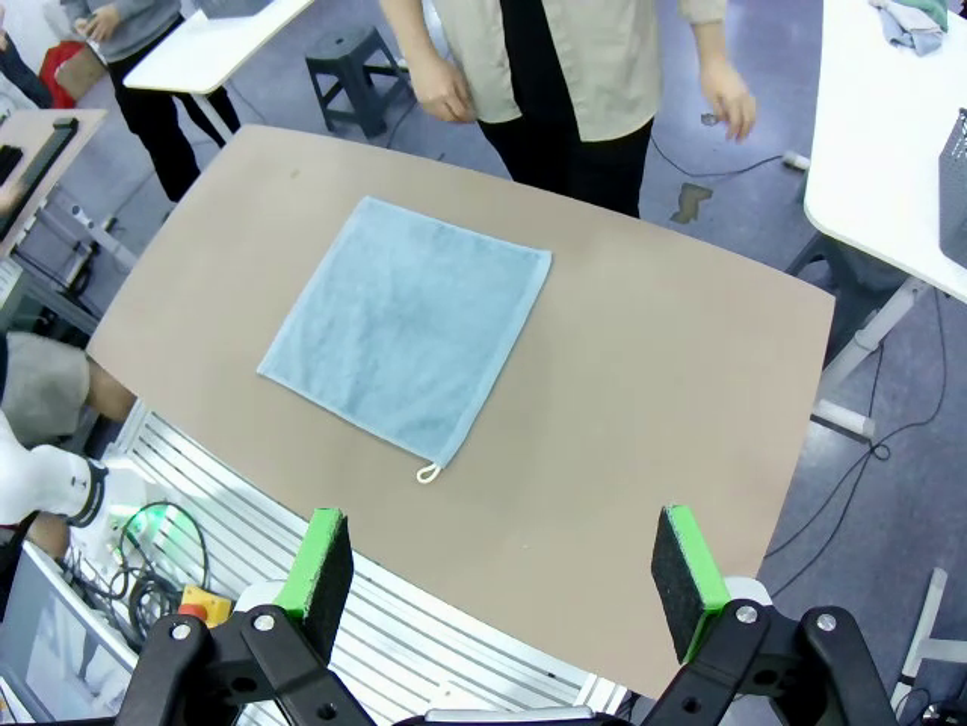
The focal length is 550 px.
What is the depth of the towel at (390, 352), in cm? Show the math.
Actual size: about 33.5 cm
Edges: (350, 422), (461, 229)
Apparent size = sqrt((461 - 350)^2 + (422 - 229)^2) = 223 px
Depth = focal length * actual size / apparent size = 550 * 33.5 / 223 = 82.6 cm
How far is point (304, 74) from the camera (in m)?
2.544
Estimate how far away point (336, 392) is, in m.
0.757
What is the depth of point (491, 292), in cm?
77.3
